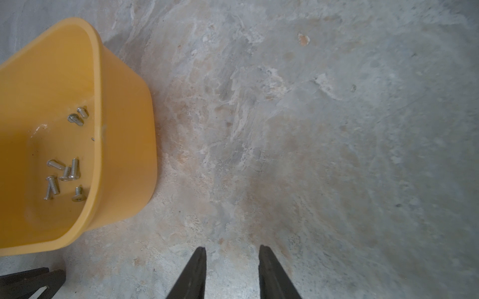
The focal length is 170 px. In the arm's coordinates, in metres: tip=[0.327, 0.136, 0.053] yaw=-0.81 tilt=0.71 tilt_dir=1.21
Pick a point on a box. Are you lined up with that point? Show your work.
Box: at (124, 134)
Spot straight below the gripper: (251, 235)
Gap right in the picture ≈ -0.082 m
Gap up in the picture ≈ 0.070 m
Picture right, in the arm's axes = (cos(yaw), sin(yaw)) = (cos(-0.81), sin(-0.81)) = (0.689, -0.724)
Picture up, in the arm's axes = (-sin(yaw), cos(yaw)) = (0.724, 0.689)
Move = gap right × picture right + gap up × picture up = -0.082 × (0.689, -0.724) + 0.070 × (0.724, 0.689) = (-0.006, 0.108) m
Goal = tip + move = (0.327, 0.136) + (-0.006, 0.108) = (0.321, 0.244) m
Length of the move = √((-0.006)² + 0.108²) = 0.108 m
Lined up (within 0.02 m)? 0.108 ≥ 0.02, so no
